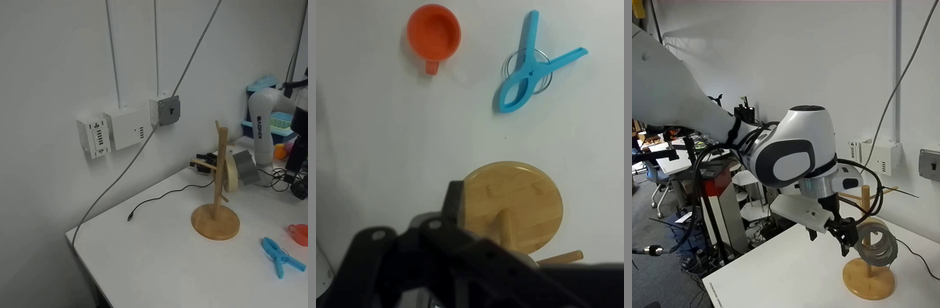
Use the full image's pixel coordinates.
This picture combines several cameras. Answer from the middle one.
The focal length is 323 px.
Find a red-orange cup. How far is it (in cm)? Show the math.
Pixel: (433, 32)
Edges: (411, 50), (458, 22)
Apparent span = √((458 - 411)² + (50 - 22)²) = 55 px
Actual span ≈ 6.0 cm
Depth = focal length · actual span / apparent span = 323 · 6.0 / 55 = 35.2 cm
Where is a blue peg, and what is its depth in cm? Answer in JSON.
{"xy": [531, 74], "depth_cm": 38.8}
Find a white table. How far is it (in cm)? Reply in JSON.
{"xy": [615, 132], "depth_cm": 42.9}
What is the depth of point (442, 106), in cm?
42.0
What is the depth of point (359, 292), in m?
0.08
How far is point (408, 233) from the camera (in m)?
0.12
